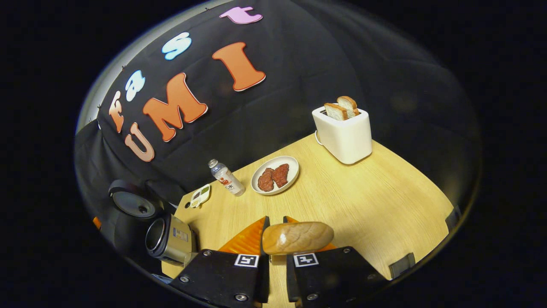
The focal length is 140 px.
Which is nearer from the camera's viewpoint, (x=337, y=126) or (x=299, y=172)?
(x=337, y=126)

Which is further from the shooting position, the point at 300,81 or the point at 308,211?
the point at 300,81

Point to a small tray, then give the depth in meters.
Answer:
[200, 195], 0.674 meters

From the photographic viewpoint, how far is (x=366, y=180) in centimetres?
31.9

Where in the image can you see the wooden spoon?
(297, 237)

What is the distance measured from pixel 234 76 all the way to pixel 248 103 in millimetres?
173

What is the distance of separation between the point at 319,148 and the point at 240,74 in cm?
53.7

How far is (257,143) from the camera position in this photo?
0.75 metres

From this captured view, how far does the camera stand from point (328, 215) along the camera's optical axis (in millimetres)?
297

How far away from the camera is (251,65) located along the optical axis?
20.15 inches

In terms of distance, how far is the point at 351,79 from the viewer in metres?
0.56

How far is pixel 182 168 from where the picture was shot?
74.8 centimetres

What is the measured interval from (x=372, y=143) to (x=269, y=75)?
56.6 cm

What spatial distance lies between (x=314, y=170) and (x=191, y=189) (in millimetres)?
875

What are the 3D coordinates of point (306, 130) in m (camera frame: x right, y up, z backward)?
(0.178, 0.164, -0.743)

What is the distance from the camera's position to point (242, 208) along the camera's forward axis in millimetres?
472

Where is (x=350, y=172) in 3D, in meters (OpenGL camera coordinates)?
(0.232, -0.056, -0.376)

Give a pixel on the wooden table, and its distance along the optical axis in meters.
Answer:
(363, 201), 0.275 meters

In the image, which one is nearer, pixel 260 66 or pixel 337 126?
pixel 337 126

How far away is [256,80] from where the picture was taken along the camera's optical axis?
561mm

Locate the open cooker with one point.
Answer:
(164, 239)

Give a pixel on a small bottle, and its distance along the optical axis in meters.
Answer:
[226, 176], 0.496 meters
